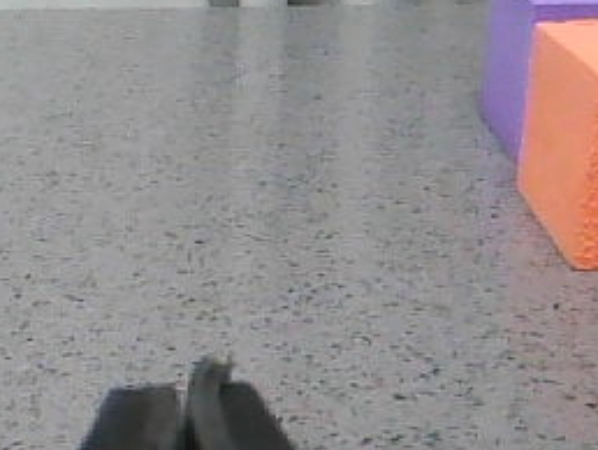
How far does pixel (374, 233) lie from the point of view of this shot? Its depth is about 0.369 m.
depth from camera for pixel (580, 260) 0.346 m from the camera.
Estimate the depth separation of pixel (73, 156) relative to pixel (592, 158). Something like 0.095 m.
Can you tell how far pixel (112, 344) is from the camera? About 0.302 m from the camera.
